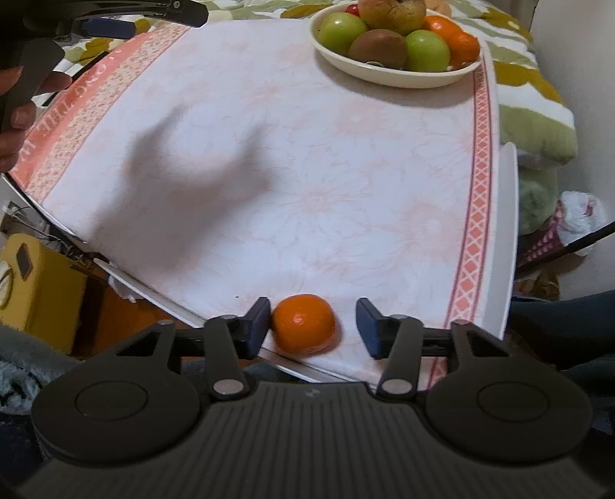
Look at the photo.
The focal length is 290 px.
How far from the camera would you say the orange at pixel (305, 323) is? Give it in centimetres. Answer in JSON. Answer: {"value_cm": 12.9}
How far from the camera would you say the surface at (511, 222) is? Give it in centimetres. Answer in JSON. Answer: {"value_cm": 15.0}
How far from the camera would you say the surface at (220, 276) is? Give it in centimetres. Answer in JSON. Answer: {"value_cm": 19.2}
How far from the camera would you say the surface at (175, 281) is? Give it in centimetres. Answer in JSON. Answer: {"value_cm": 19.4}
